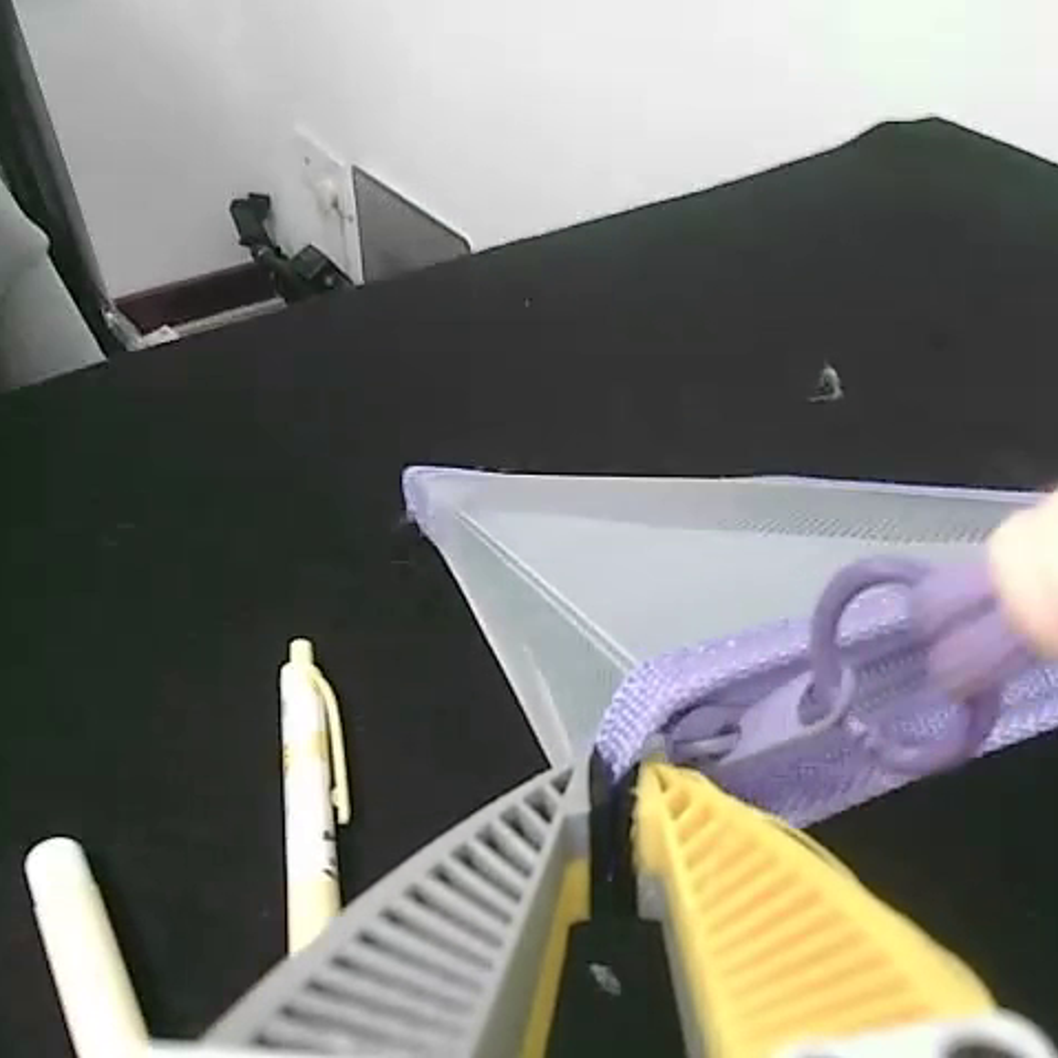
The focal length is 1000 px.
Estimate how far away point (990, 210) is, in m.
0.483
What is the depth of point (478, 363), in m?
0.378
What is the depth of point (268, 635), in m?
0.289
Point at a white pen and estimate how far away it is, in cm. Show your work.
Position in the image: (312, 732)
Endpoints: (285, 796), (347, 794)
Apparent size = √((347 - 285)² + (796 - 794)²) = 62 px
True size ≈ 1.5 cm
Depth = focal length · true size / apparent size = 1000 · 1.5 / 62 = 24.2 cm
